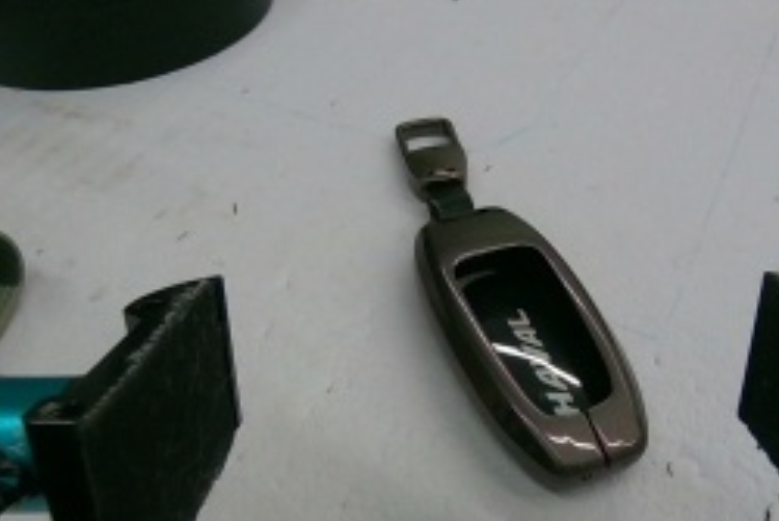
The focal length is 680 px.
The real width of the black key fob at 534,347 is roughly 37 mm.
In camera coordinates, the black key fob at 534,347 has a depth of 168 mm.
